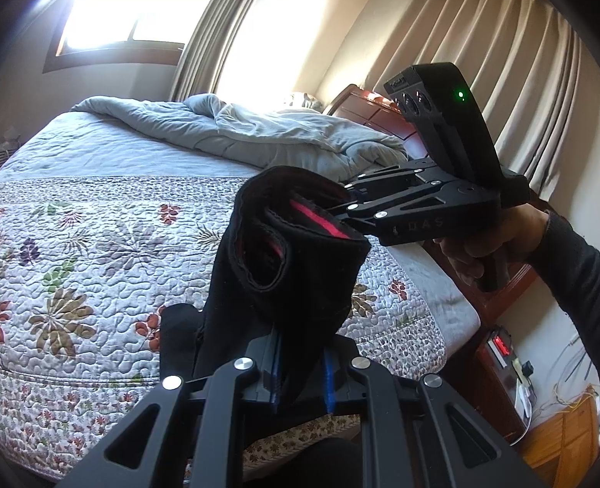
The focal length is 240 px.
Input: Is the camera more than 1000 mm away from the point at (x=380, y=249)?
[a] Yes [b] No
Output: b
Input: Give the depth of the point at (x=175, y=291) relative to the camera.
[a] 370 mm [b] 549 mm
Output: a
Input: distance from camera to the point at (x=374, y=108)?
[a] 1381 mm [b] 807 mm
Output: a
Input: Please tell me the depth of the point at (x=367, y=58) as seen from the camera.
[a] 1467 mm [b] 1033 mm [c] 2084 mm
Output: a
